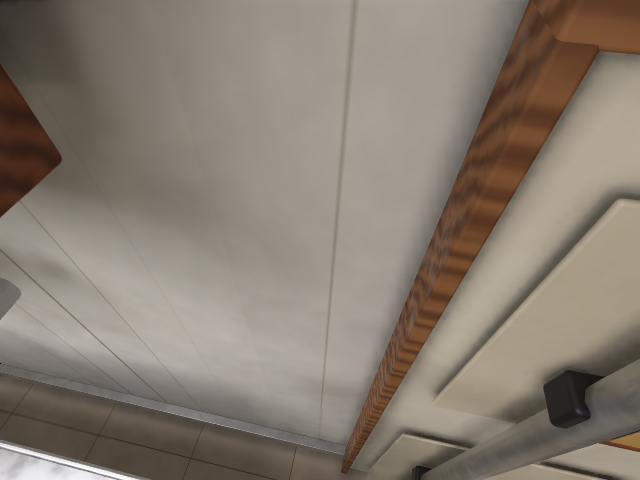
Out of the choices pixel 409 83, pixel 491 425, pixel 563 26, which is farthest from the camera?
pixel 491 425

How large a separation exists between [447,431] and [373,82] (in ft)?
3.338

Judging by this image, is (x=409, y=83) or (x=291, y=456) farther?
(x=291, y=456)

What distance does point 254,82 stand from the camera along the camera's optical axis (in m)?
0.421

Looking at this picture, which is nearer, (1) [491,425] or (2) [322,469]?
(1) [491,425]

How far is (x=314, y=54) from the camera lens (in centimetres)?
38.2

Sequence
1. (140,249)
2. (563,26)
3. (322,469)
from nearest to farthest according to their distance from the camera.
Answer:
(563,26) → (140,249) → (322,469)

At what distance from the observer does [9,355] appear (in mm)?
1888

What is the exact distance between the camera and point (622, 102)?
0.901ft

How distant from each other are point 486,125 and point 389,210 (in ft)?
0.675

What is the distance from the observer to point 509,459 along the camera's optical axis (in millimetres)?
716

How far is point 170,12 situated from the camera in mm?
379

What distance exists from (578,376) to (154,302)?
3.161 ft

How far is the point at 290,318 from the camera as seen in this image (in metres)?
0.874

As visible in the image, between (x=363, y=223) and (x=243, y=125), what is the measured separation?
0.236 m

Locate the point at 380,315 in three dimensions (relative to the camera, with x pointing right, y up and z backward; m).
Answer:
(0.135, -0.168, -0.774)

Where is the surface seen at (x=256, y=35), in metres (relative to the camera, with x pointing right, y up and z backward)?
(-0.069, 0.223, -0.379)

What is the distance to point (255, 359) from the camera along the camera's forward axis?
45.31 inches

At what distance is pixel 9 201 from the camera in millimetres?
352

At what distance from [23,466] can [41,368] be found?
1.112m

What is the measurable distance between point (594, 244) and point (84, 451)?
247.1cm

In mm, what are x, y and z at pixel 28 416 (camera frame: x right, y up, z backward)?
(-1674, -1014, -1994)
